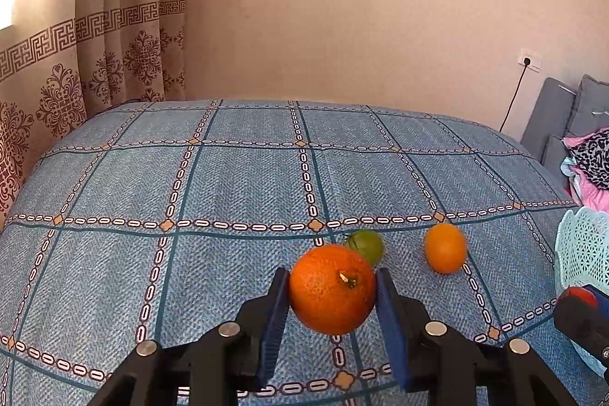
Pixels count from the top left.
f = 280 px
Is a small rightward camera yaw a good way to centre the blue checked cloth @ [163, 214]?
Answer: No
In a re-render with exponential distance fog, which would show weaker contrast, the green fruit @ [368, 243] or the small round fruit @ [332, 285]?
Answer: The green fruit
